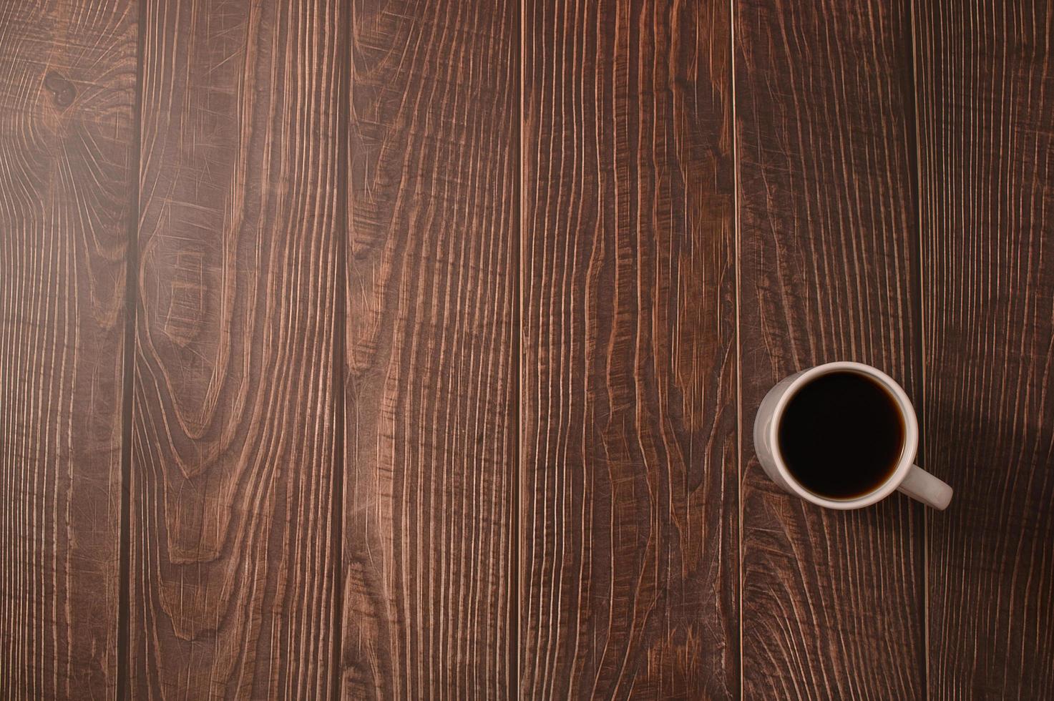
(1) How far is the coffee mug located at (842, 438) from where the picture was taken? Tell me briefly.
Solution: 45.5 centimeters.
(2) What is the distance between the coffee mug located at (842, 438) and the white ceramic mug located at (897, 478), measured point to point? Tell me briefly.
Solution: 3.5 centimeters
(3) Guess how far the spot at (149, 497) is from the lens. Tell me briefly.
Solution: About 47.1 centimeters.
